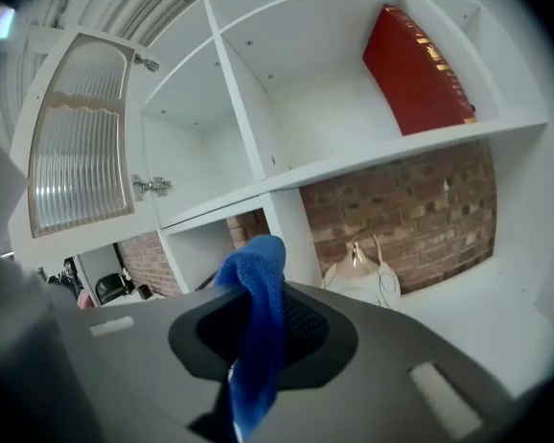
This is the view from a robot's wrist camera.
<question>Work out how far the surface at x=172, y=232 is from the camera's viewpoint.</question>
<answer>27.0 centimetres</answer>
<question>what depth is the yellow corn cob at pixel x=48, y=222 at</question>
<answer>There isn't a yellow corn cob in this view.</answer>
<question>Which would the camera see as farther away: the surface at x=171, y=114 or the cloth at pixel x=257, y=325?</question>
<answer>the surface at x=171, y=114</answer>
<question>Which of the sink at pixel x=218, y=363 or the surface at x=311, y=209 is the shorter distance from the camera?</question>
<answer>There isn't a sink in this view.</answer>
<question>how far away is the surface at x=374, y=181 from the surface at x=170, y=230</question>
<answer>56.1 centimetres</answer>
